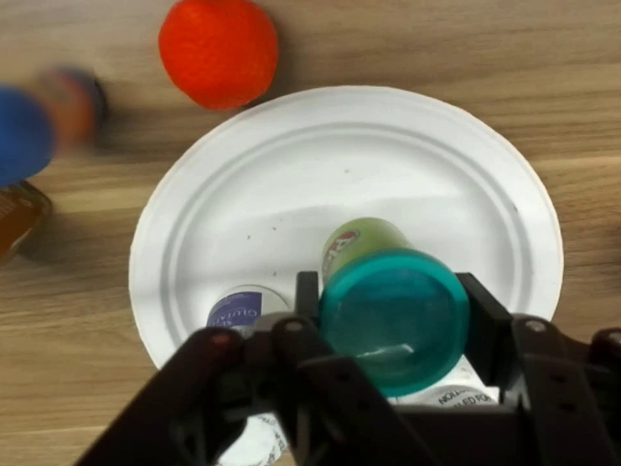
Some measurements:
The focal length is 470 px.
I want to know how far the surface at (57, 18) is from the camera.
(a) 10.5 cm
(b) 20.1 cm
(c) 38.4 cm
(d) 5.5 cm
b
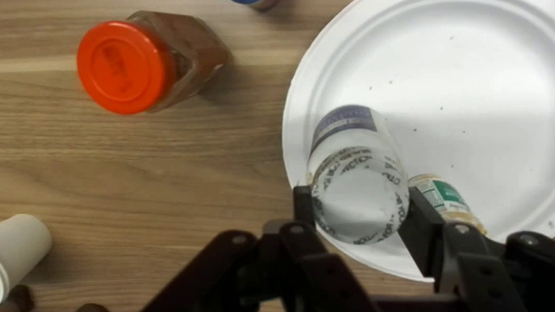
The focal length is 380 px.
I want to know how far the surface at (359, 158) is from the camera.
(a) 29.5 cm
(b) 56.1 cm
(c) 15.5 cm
c
